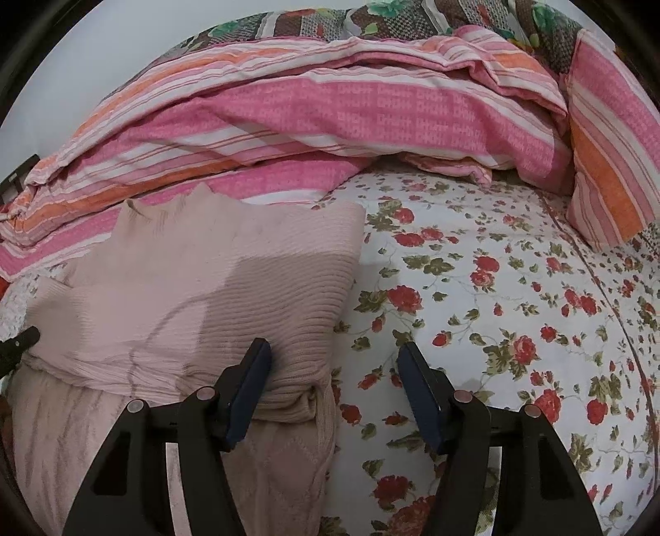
The floral bed sheet at column 495, row 297 lies at roughly 14 centimeters from the camera.
Between the point at column 284, row 373 and the striped quilt at column 314, row 107, the greater distance from the camera belongs to the striped quilt at column 314, row 107.
The distance between the lens and the point at column 447, row 431 is 6 centimeters.
The point at column 258, row 102 sits 21 centimeters from the camera.
The camera is separated from the point at column 350, row 403 by 10 centimeters.
In this image, the depth of the point at column 396, row 185 is roughly 26 centimeters.
